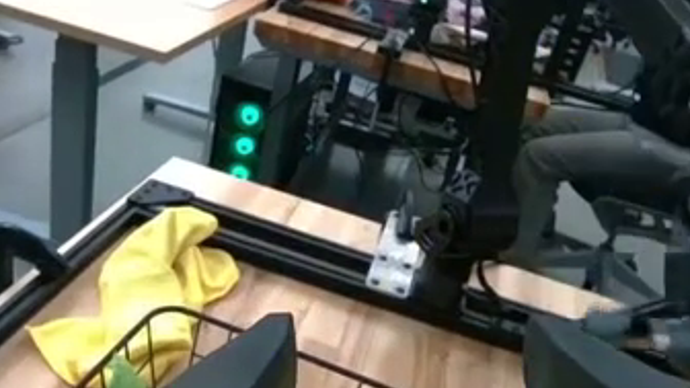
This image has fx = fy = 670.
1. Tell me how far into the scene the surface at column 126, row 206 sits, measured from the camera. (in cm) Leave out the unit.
78.3
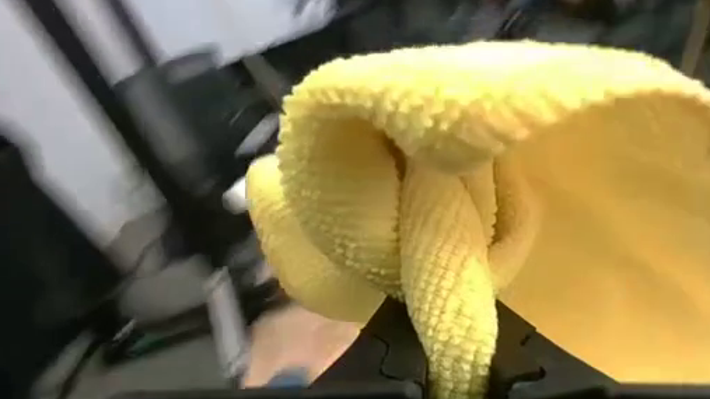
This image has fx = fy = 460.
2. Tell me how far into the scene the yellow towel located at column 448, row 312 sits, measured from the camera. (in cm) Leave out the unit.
7.2
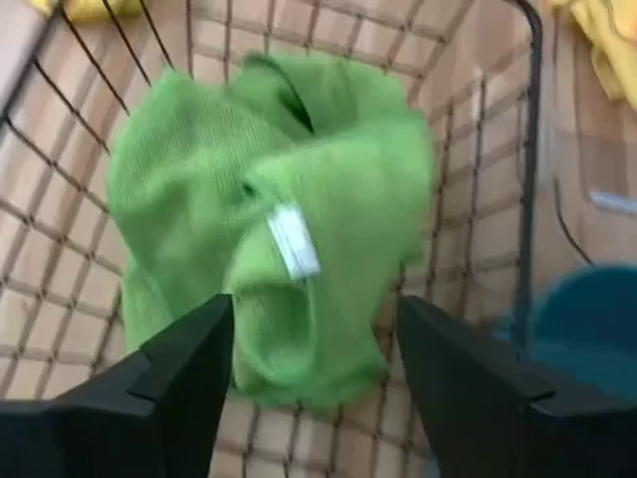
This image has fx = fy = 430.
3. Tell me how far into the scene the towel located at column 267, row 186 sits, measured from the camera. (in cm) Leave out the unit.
17.6
